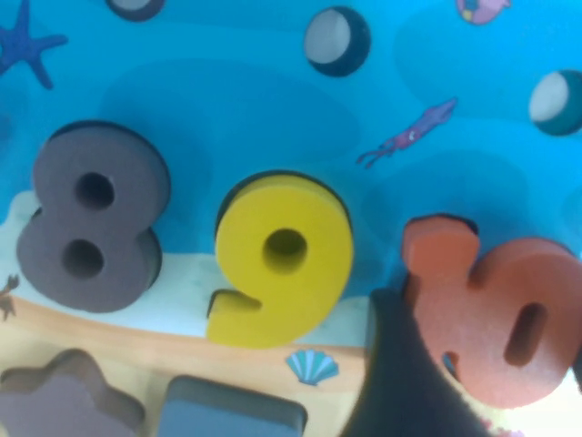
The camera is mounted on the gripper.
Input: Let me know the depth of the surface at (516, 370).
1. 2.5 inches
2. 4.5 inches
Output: 2.
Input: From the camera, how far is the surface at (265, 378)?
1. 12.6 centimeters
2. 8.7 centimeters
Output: 1.
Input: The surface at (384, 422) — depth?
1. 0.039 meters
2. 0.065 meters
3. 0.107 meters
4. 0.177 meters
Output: 2.
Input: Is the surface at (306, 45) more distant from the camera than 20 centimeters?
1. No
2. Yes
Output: 1.
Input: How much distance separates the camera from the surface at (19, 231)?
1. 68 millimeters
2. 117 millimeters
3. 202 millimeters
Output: 2.
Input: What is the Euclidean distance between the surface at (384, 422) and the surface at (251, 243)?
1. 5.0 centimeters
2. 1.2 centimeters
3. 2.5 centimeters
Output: 1.
